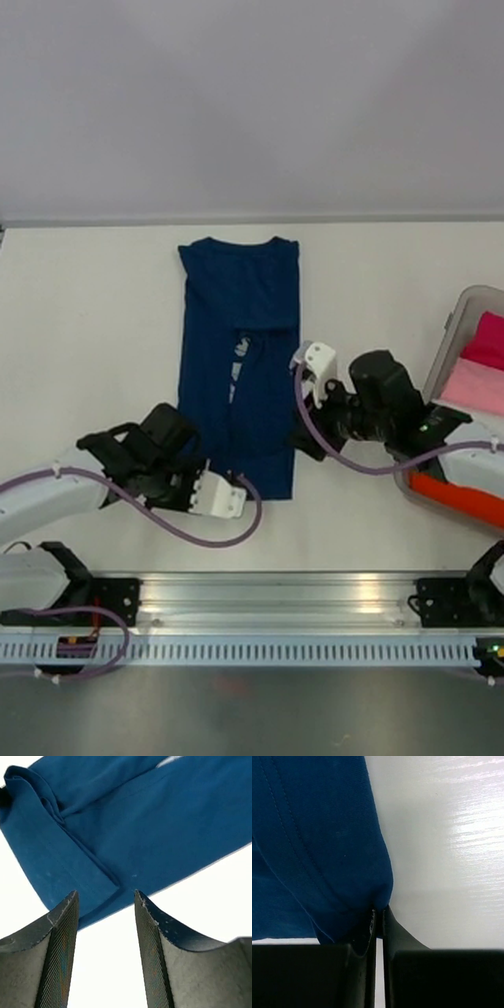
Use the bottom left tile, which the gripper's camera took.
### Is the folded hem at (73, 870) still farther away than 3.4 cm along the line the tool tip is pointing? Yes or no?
yes

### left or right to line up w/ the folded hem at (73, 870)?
Left, I think.

